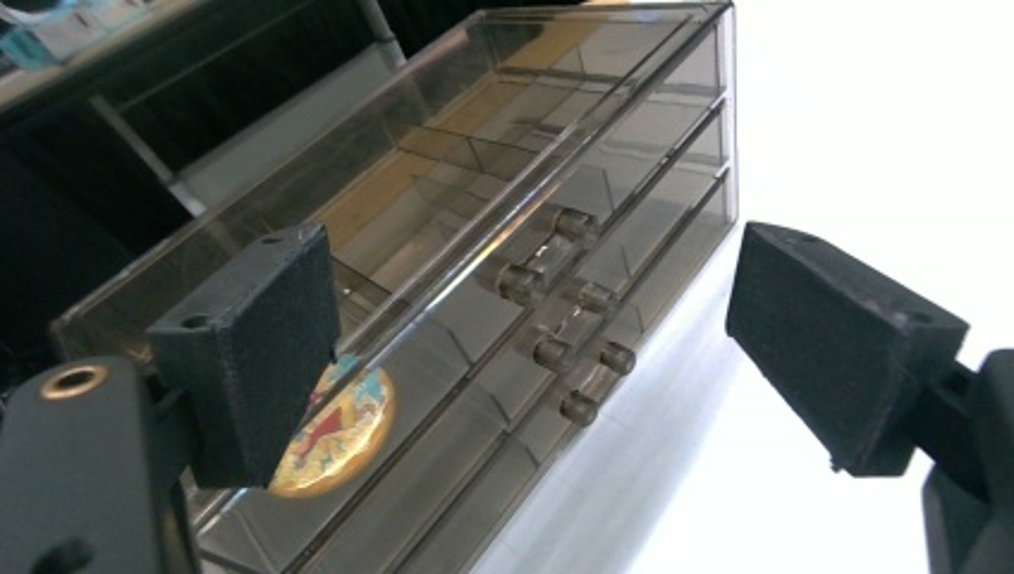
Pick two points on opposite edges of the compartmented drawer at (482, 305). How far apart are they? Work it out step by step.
True span: about 16.8 cm
Opposite edges: (347, 120), (576, 432)
Span in pixels = sqrt((576 - 347)^2 + (432 - 120)^2) = 387 px
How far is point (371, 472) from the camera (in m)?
0.138
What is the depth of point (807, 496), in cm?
16.4
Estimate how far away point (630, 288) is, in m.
0.198
